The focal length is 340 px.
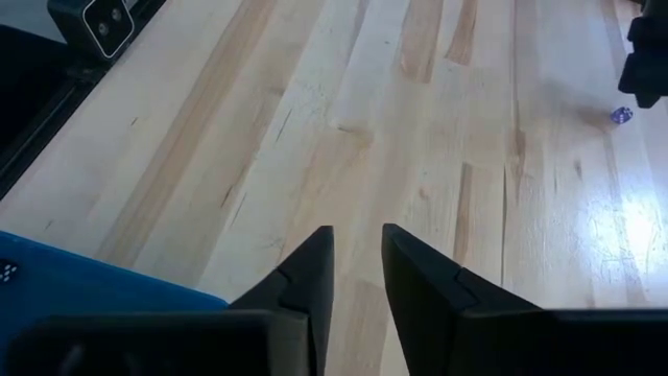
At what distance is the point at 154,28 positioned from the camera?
0.309 metres

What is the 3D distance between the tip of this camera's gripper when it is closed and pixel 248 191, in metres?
0.170

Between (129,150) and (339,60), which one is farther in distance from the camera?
(339,60)

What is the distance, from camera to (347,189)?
280 mm

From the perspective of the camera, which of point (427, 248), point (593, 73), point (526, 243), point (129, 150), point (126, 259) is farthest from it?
point (593, 73)

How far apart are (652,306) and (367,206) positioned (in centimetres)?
26.7

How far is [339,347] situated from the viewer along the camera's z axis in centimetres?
22.8

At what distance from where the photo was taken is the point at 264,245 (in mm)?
247

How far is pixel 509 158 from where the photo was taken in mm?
333

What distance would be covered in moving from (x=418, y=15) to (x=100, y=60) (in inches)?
13.03

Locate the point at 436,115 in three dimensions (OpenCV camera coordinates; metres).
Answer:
(0.104, -0.070, 0.336)

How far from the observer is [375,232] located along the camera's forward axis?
0.884 ft

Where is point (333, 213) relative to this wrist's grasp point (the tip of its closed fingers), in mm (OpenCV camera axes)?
(-9, 3, 160)

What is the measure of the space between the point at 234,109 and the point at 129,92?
0.084 m

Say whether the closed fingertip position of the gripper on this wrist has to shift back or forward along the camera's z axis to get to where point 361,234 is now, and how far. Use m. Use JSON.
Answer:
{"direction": "forward", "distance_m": 0.157}

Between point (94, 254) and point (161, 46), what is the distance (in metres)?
0.189

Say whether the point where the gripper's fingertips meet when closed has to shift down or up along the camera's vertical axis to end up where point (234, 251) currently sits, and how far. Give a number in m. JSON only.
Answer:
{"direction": "down", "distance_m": 0.027}

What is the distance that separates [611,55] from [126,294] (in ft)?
1.990

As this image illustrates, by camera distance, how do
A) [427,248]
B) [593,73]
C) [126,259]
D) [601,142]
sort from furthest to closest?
[593,73] → [601,142] → [126,259] → [427,248]

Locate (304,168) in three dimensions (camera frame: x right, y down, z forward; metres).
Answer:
(-0.023, -0.015, 0.280)

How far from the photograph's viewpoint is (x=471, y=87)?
36.5cm

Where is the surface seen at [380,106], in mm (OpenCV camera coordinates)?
(47, -77, 327)

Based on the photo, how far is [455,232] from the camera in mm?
284

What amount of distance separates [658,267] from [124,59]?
0.517 meters

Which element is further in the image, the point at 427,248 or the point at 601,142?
the point at 601,142

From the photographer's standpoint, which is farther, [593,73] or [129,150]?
[593,73]

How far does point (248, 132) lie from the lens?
0.284m
